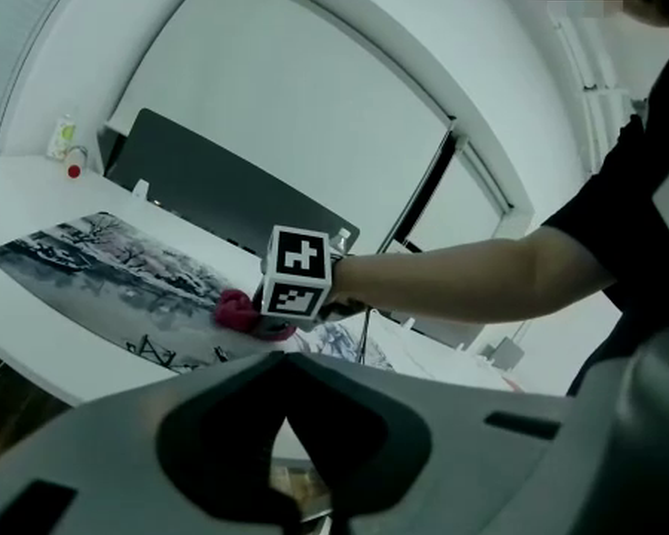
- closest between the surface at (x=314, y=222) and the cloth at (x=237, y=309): cloth at (x=237, y=309)
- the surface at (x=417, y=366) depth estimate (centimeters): 70
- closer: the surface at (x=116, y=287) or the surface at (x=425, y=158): surface at (x=116, y=287)
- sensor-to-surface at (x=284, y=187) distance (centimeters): 63
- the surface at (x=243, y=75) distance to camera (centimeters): 59
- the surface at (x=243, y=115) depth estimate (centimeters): 66
